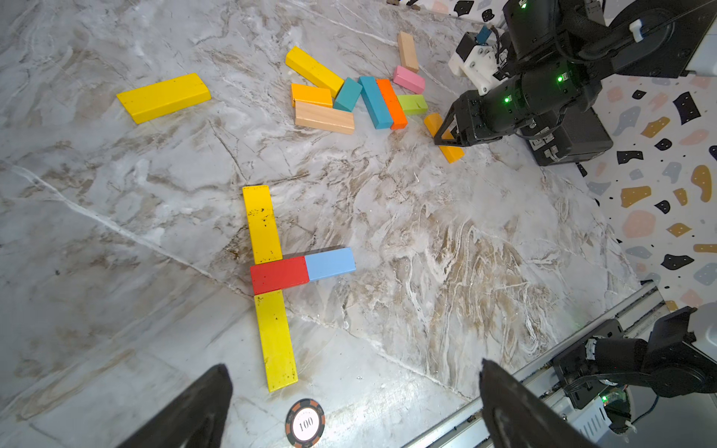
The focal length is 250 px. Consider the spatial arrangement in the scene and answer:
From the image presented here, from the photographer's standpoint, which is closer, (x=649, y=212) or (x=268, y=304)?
(x=268, y=304)

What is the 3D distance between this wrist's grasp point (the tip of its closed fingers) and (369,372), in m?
0.22

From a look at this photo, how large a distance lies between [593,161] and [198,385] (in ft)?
2.86

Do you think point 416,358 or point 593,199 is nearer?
point 416,358

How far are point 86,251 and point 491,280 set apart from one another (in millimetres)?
504

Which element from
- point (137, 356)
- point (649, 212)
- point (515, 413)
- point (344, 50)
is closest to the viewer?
point (515, 413)

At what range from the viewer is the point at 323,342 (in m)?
0.29

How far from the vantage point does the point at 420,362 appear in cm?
31.8

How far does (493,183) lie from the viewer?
1.572 ft

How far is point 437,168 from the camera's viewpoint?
0.44 m

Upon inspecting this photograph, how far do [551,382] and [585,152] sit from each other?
45.5 centimetres

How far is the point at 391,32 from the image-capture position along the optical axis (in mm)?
516

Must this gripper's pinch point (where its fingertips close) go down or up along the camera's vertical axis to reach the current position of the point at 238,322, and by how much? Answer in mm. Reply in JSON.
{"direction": "down", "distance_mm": 37}

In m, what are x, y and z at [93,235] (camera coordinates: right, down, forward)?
(-0.252, 0.002, 0.243)

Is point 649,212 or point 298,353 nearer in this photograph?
point 298,353

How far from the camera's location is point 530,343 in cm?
39.0

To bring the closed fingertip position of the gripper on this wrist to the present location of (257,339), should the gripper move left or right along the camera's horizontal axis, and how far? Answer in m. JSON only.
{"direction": "left", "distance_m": 0.101}

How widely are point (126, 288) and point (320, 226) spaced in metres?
0.20

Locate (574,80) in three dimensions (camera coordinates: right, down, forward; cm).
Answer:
(23.6, -15.4, 26.9)

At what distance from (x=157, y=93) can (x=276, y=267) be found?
239mm

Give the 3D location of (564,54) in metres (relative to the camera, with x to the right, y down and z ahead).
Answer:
(0.219, -0.174, 0.261)

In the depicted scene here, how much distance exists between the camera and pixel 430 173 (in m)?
0.43

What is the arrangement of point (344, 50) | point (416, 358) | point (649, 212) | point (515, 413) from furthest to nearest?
point (649, 212) > point (344, 50) > point (416, 358) > point (515, 413)

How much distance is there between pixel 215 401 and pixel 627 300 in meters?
0.74

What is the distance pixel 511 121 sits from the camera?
33.9 centimetres

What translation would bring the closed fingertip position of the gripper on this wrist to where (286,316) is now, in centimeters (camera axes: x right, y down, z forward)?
(-7.5, 3.6, 18.5)

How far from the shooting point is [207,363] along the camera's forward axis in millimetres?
244
